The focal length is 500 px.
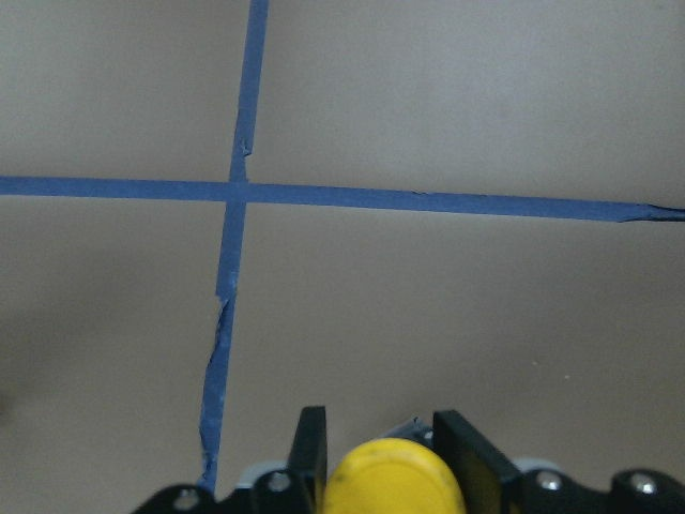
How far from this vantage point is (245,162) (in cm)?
24.6

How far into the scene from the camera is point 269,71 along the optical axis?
257 millimetres

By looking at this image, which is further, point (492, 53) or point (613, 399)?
point (492, 53)

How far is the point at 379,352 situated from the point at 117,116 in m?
0.177

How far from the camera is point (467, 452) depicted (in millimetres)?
127

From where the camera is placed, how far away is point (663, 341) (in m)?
0.223

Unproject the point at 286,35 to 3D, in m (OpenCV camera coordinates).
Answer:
(-0.031, -0.116, 0.261)

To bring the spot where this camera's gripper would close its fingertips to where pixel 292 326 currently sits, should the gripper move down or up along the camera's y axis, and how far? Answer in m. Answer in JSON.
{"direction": "up", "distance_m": 0.026}

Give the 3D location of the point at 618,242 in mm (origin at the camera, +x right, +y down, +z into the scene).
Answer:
(128, -7, 233)

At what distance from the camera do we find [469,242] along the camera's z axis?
0.235m

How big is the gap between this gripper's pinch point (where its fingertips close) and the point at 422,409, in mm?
65

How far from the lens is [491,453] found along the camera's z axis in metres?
0.124

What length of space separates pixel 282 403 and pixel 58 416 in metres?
0.101

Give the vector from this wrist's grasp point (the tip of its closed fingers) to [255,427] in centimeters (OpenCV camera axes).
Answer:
(-5.1, 1.8, 6.0)

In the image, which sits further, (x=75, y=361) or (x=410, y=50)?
(x=410, y=50)

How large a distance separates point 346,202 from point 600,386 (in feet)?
0.465

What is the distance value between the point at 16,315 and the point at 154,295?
0.216ft

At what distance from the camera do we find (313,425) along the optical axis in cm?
14.3

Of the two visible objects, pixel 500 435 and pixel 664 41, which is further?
pixel 664 41

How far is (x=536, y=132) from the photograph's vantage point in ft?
0.807

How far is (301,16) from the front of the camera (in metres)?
0.263

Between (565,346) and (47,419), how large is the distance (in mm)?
235

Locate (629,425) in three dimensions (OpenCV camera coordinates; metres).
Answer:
(0.124, 0.074, 0.216)

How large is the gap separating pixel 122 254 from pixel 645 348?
0.246m

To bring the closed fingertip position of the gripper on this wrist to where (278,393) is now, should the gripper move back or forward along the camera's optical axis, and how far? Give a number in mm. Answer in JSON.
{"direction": "forward", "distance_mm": 63}
